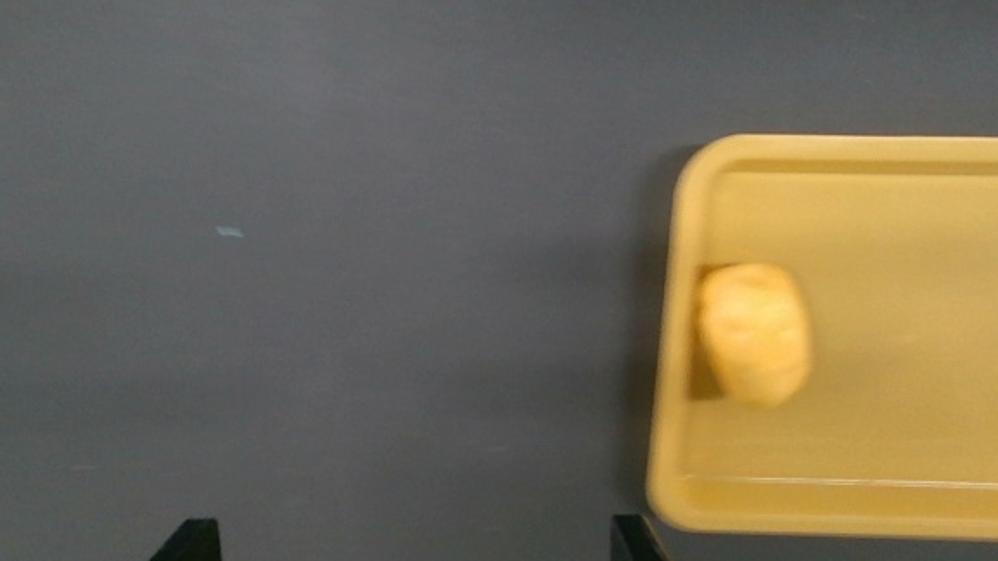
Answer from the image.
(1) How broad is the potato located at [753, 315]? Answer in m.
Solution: Probably around 0.060 metres.
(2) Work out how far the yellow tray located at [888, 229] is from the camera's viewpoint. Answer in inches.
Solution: The yellow tray located at [888, 229] sits about 16.4 inches away.
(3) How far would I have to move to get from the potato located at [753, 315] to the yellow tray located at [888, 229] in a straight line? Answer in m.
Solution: Somewhere around 0.121 metres.
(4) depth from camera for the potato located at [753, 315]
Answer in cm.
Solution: Looks like 37.9 centimetres.
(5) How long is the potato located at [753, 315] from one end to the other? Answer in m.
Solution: I'd put the potato located at [753, 315] at 0.086 metres.
